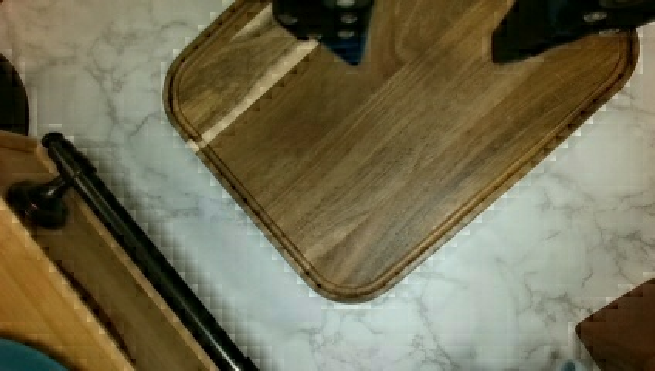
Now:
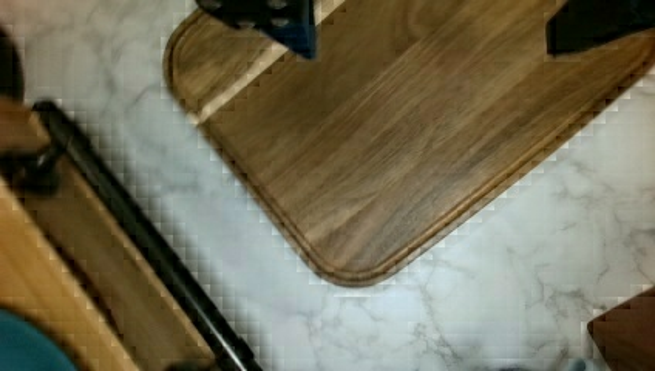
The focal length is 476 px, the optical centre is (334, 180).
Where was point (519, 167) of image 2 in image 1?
[506, 180]
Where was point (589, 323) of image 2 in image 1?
[576, 326]
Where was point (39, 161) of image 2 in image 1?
[49, 192]
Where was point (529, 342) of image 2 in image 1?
[521, 347]
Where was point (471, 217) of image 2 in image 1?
[462, 229]
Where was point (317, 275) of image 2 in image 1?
[317, 293]
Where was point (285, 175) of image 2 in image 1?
[282, 196]
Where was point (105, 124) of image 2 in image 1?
[107, 153]
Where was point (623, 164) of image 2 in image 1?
[601, 175]
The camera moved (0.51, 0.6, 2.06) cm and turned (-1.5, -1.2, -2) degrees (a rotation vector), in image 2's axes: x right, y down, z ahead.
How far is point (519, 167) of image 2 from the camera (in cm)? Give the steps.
Match in image 1: (506, 180)
Lens distortion: small
Without the rotation = (506, 180) rotated by (1.5, 1.2, 2) degrees = (518, 174)
Shift in y = 174 - 167 = 7 px, too small to triangulate
Depth ~ 41.6 cm
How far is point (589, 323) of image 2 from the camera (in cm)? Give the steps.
Match in image 1: (576, 326)
Lens distortion: small
Without the rotation = (576, 326) rotated by (1.5, 1.2, 2) degrees = (582, 322)
Shift in x = 582 - 589 = -7 px, too small to triangulate
Depth ~ 41.0 cm
